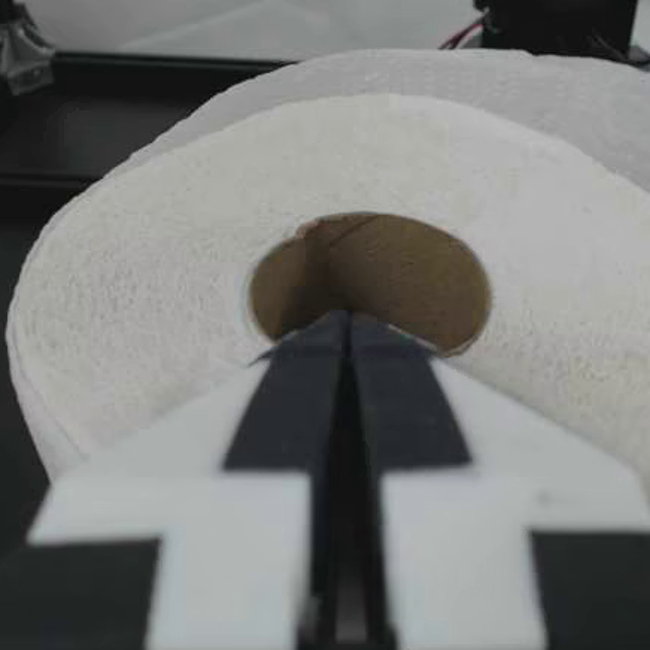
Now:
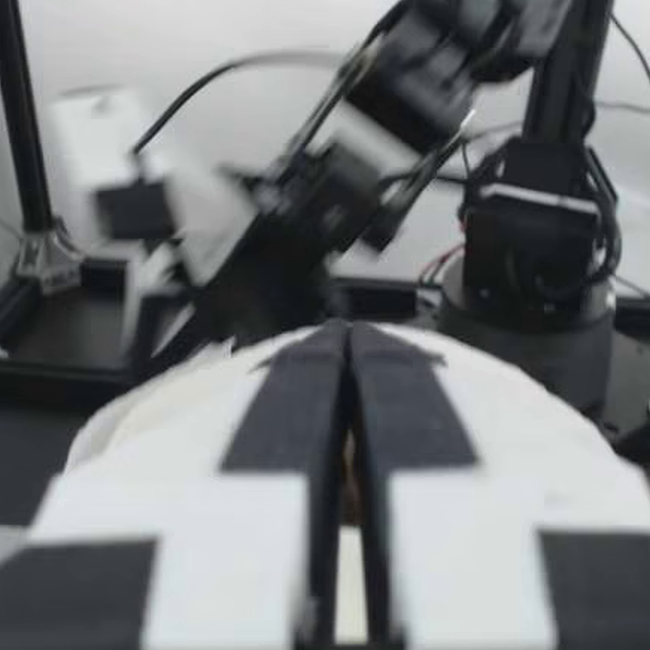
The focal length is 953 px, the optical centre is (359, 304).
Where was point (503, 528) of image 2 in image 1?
on the gripper
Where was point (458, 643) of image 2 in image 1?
on the gripper
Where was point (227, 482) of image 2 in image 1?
on the gripper
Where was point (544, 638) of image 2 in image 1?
on the gripper
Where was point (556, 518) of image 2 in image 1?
on the gripper
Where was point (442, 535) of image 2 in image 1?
on the gripper
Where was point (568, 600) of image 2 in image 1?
on the gripper
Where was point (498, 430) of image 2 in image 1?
on the gripper
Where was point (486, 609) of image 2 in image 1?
on the gripper
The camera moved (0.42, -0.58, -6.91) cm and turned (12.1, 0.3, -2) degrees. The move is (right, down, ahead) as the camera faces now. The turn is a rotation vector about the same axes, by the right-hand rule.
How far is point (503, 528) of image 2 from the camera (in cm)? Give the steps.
In image 1: it moves with the camera, so can't triangulate
Depth ≈ 6.6 cm
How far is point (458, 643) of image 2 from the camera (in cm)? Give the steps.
In image 1: it moves with the camera, so can't triangulate
Depth ≈ 5.7 cm
